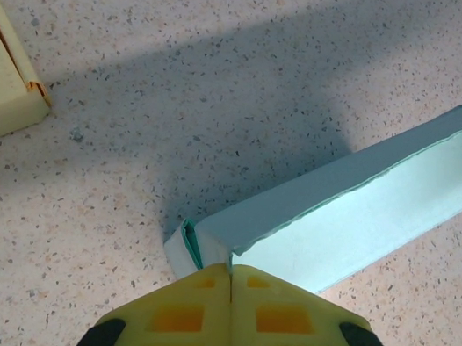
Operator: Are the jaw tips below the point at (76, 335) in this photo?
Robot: no
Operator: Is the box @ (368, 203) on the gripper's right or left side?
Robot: right
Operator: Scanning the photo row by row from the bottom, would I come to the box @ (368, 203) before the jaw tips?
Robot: no
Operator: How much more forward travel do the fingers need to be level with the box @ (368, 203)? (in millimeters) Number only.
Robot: 41
